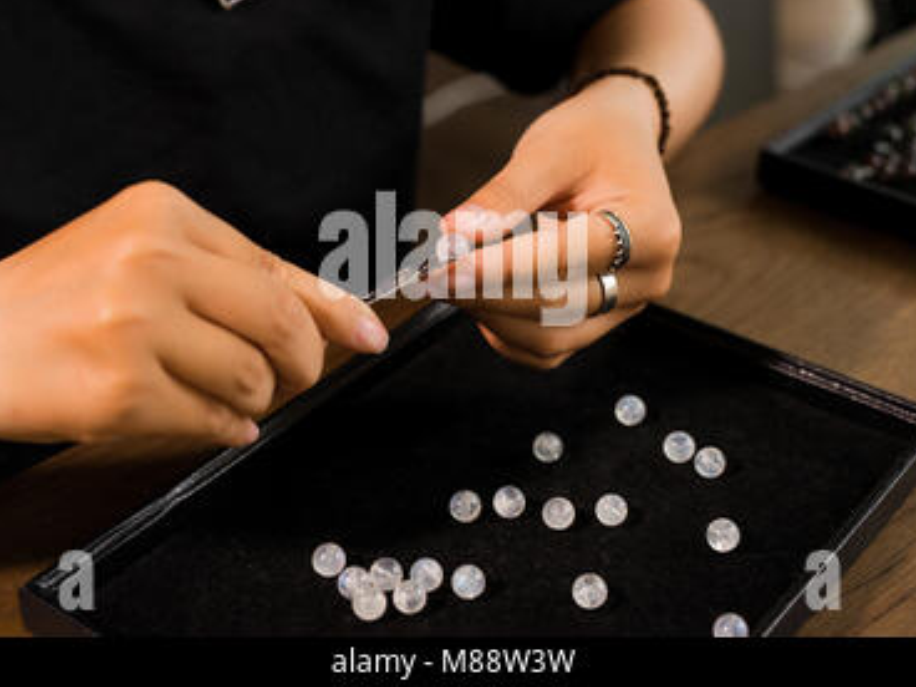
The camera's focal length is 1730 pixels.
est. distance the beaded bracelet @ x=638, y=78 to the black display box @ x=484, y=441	20.7 centimeters
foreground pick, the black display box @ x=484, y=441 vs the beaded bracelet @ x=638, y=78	the black display box
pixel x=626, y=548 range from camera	62.3 centimeters
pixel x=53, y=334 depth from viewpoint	57.1 centimeters
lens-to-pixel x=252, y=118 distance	76.8 centimeters
